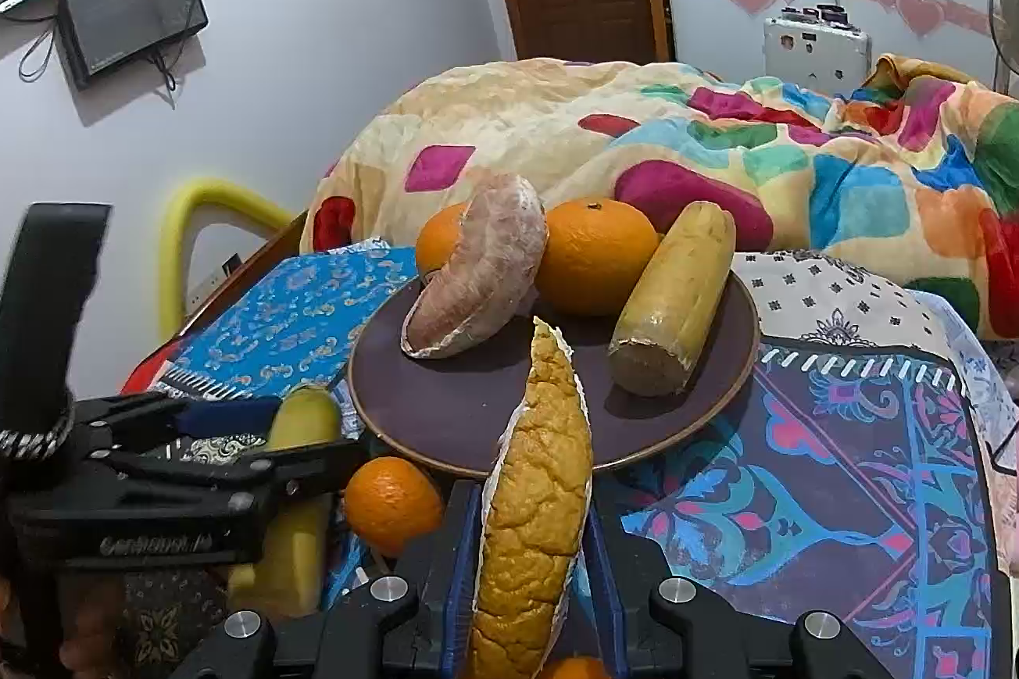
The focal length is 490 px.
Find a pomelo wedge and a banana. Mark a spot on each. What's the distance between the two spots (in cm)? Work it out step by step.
Pomelo wedge: pixel (479, 279), depth: about 21.1 cm
Banana: pixel (674, 294), depth: about 18.1 cm
Difference in the image plane: about 7.9 cm
Depth difference = 21.1 - 18.1 = 3.0 cm
Total distance = sqrt(difference in the image plane^2 + depth difference^2) = sqrt(7.9^2 + 3.0^2) = 8.5 cm
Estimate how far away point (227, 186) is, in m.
1.090
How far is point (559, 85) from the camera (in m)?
0.756
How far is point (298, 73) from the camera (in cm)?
123.6
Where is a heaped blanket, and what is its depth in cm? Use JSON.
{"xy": [776, 162], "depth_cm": 44.1}
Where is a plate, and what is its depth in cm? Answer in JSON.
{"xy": [729, 365], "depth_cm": 18.5}
